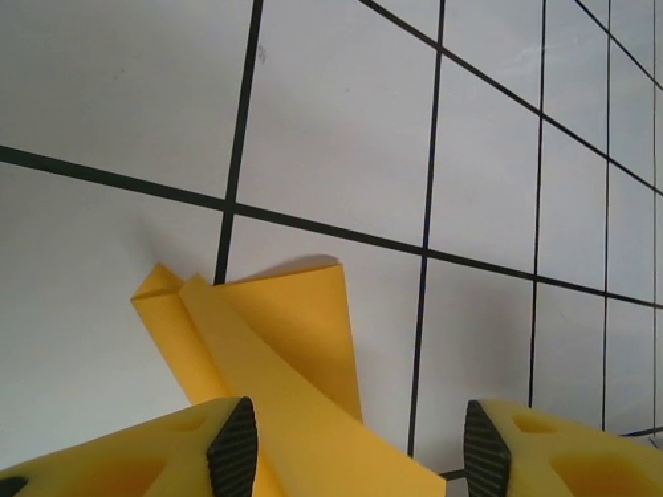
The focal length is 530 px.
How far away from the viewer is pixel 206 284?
0.167 meters

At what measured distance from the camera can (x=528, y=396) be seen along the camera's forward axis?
0.951 feet

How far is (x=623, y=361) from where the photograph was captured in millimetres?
380

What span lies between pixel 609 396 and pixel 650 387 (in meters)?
0.084

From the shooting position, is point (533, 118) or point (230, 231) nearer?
point (230, 231)

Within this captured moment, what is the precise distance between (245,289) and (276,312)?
0.015m

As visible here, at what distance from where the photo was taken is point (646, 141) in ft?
1.416

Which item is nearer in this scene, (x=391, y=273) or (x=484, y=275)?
(x=391, y=273)

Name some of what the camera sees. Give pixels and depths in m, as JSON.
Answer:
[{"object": "paper", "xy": [280, 381], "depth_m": 0.176}]

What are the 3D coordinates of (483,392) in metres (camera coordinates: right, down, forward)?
(0.076, 0.073, 0.262)

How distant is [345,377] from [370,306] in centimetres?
3.0

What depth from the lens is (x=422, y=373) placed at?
0.233 meters

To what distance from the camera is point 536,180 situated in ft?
1.000

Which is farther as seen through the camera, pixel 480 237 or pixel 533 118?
pixel 533 118

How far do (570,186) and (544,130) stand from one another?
4.6 cm

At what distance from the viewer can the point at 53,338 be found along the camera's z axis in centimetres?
13.9

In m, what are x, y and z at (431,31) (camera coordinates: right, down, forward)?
(0.048, -0.104, 0.245)

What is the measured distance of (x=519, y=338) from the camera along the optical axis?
28.6 cm
